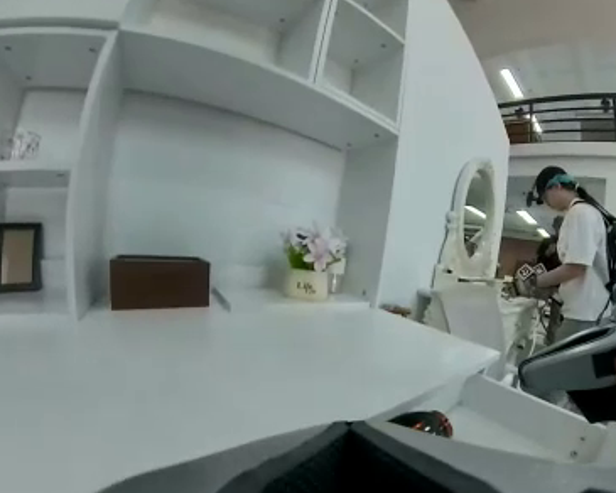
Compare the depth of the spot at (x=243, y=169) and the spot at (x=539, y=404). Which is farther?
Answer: spot at (x=243, y=169)
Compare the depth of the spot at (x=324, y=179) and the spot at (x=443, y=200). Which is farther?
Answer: spot at (x=443, y=200)
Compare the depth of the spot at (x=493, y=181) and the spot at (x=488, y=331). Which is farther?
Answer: spot at (x=493, y=181)
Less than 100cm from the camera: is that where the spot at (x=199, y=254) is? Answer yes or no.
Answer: yes
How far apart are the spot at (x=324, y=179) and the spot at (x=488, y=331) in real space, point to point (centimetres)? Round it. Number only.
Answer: 77
